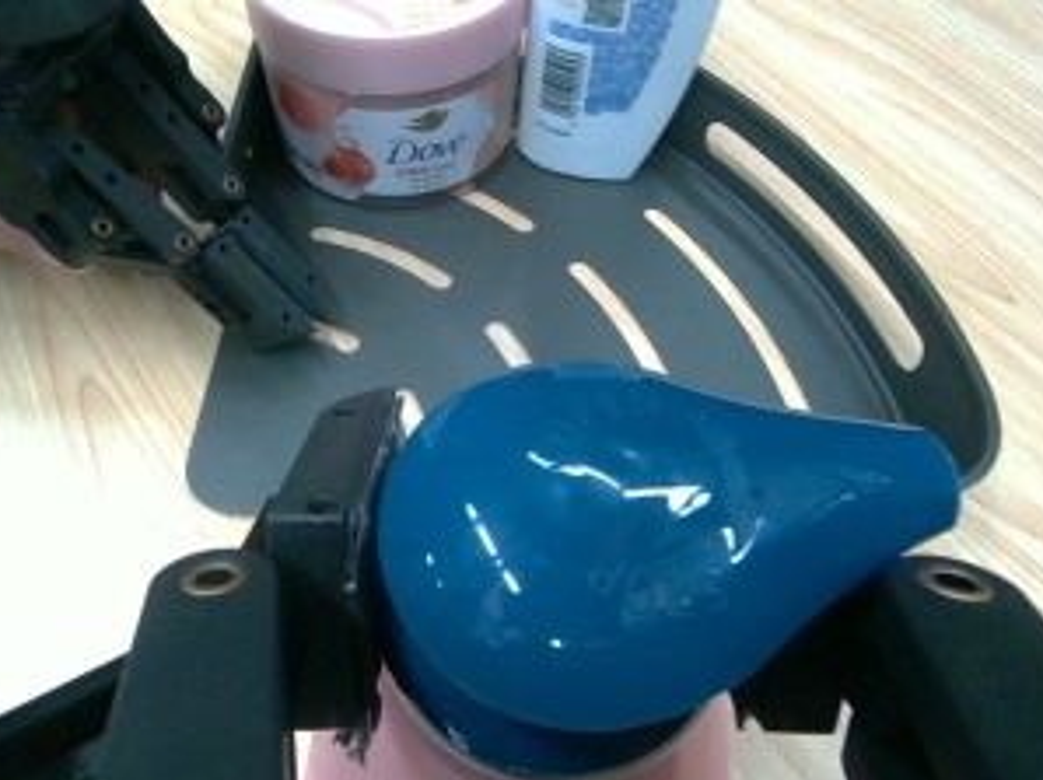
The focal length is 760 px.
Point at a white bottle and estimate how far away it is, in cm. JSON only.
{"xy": [607, 61], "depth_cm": 24.6}
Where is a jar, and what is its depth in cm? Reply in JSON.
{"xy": [397, 89], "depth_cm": 23.5}
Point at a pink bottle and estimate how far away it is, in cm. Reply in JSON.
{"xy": [631, 561], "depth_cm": 6.5}
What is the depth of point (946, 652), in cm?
6.1
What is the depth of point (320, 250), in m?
0.274
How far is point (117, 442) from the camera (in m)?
0.236
